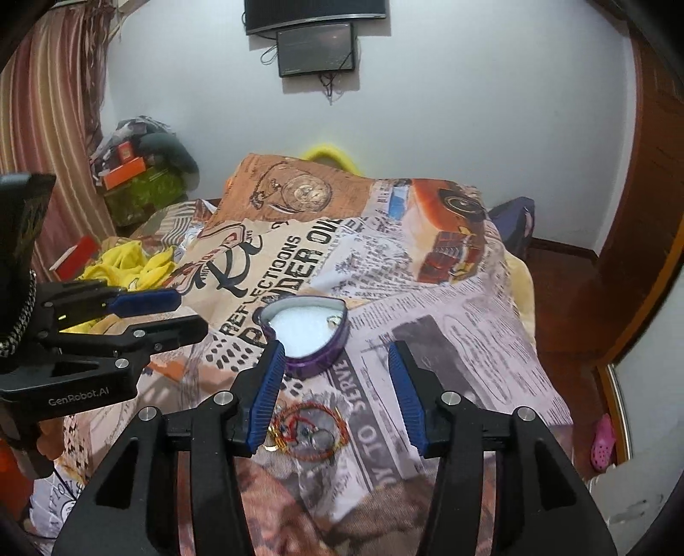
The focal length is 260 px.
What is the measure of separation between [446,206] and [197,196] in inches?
66.80

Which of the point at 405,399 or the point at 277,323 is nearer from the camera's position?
the point at 405,399

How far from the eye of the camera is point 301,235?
1.450 feet

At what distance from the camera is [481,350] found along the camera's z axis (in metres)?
0.255

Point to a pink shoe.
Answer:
(603,441)

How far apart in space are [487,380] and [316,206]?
1.756 feet

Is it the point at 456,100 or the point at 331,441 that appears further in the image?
the point at 456,100

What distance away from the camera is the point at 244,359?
274mm

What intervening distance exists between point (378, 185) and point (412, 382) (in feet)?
2.608

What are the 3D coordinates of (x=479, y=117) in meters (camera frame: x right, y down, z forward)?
(0.768, -0.871, 1.034)

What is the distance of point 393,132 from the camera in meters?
1.212

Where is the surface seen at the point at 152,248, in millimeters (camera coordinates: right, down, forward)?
(-729, -139, 880)

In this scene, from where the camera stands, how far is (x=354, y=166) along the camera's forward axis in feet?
4.517

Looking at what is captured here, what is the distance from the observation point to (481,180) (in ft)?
4.135

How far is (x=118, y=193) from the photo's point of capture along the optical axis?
1.170m

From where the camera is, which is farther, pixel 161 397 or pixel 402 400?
pixel 161 397

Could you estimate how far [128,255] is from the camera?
1.852 ft

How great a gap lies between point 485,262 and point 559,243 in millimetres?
1646
